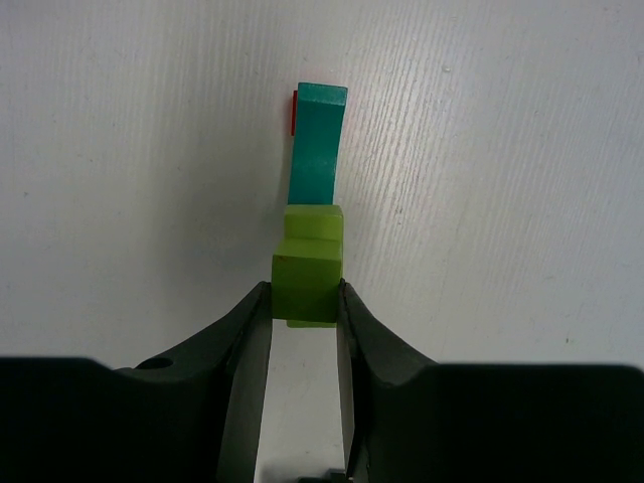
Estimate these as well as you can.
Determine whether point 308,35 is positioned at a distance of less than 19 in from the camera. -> Yes.
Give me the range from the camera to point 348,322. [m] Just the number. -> 0.103
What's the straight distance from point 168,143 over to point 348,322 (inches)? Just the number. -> 7.7
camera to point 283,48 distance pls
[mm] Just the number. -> 231
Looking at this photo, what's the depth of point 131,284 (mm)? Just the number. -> 268
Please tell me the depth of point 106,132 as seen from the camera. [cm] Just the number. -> 24.2
